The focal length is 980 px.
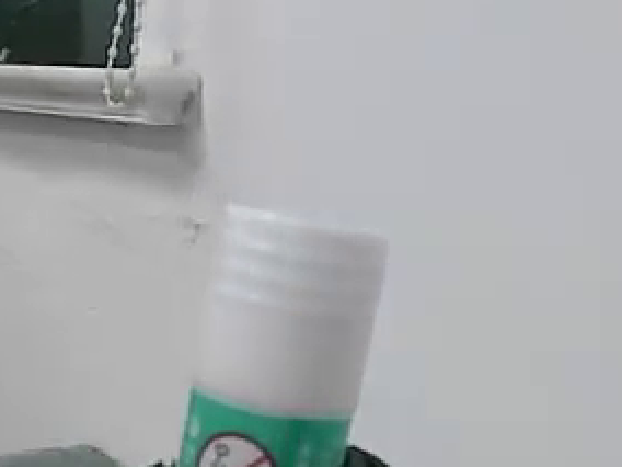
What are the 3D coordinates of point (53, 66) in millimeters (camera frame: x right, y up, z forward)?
(-182, 117, 703)

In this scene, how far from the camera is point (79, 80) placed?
25.24 inches

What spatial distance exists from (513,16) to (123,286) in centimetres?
33.6

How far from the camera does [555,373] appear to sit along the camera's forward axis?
0.451 m

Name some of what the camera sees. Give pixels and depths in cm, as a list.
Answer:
- glue stick (281, 391): 11.8 cm

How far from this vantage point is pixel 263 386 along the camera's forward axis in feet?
0.386

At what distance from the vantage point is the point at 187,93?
602 millimetres

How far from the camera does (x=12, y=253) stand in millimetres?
759

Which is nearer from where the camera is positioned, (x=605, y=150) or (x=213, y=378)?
(x=213, y=378)

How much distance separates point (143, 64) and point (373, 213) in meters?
0.202

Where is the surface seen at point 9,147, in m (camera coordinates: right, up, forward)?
(-0.226, 0.064, 0.746)

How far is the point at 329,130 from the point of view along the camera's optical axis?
0.533m

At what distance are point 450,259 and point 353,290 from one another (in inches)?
14.64

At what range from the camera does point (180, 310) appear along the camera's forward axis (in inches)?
24.89

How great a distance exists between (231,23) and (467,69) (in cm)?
16.6

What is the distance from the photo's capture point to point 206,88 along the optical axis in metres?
0.596

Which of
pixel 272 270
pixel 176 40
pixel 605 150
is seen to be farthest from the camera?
pixel 176 40

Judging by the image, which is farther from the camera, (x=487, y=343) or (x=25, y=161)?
(x=25, y=161)
